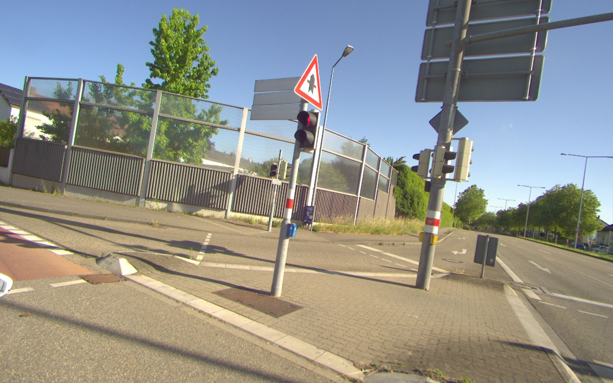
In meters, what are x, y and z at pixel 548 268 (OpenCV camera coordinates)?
(11.34, 3.10, 14.84)

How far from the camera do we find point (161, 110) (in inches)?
580

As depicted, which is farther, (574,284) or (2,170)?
(2,170)

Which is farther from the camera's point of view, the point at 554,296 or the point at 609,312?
the point at 554,296

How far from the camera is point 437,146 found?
7101 mm

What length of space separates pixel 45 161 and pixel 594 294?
22.6 metres

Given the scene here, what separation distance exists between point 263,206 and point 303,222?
2.28 metres

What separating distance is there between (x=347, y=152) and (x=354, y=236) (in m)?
5.06

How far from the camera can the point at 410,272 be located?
28.7 feet

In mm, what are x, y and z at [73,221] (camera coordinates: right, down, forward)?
(-7304, 661, 9834)

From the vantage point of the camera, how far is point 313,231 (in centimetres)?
1598

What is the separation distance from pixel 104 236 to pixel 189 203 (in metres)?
6.95

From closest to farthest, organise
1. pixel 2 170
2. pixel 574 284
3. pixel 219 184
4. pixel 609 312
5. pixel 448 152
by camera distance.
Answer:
pixel 448 152 → pixel 609 312 → pixel 574 284 → pixel 219 184 → pixel 2 170

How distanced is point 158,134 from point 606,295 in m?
19.7

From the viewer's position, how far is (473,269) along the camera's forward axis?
1111 cm

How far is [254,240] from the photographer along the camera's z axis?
36.3ft

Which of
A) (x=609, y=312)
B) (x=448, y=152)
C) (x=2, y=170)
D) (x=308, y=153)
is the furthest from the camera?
(x=2, y=170)

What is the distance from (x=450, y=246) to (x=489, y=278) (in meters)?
10.9

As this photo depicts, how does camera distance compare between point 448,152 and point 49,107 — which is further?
point 49,107

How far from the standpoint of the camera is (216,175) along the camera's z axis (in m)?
15.1

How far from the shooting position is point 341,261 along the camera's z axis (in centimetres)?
920

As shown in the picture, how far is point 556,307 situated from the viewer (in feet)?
22.8

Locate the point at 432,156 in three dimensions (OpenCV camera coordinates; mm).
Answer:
(2863, -964, 7246)
